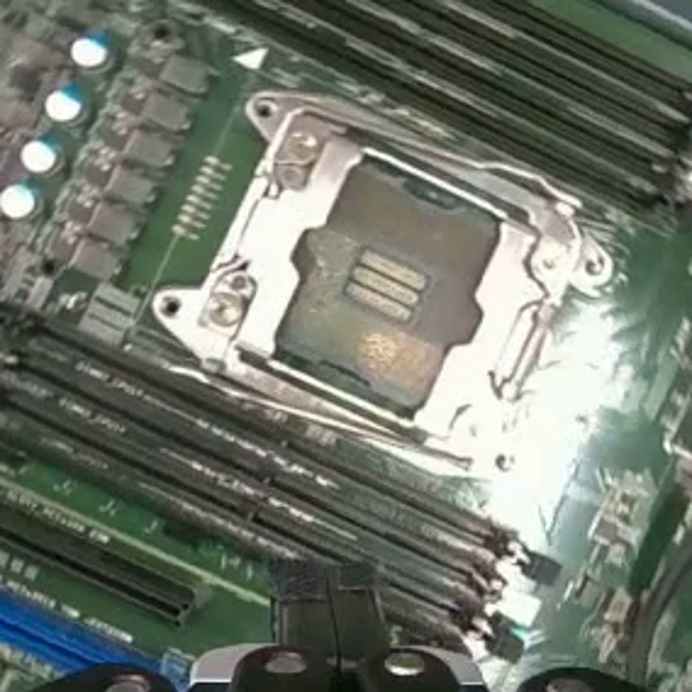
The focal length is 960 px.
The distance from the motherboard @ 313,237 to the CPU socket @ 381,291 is 2cm.
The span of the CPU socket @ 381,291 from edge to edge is 8cm.
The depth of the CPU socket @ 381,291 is 25cm.
